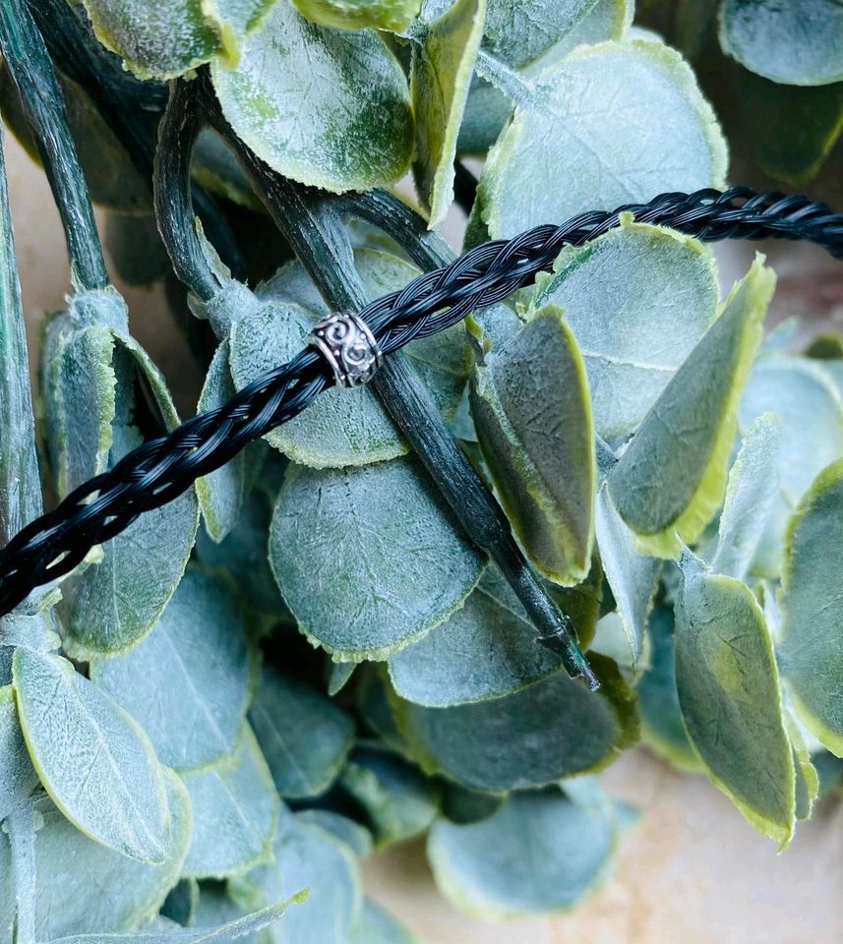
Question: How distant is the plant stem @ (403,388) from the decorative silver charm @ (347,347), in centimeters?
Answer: 1.4 cm

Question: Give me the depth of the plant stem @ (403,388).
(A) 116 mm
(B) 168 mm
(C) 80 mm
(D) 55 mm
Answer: (B)

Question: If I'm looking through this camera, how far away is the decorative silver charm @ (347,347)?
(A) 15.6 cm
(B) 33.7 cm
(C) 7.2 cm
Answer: (A)

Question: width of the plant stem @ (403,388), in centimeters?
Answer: 0.5 cm

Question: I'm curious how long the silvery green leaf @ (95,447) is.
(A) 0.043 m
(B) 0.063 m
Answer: (A)

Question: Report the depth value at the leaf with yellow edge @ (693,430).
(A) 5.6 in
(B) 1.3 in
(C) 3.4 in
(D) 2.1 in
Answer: (A)

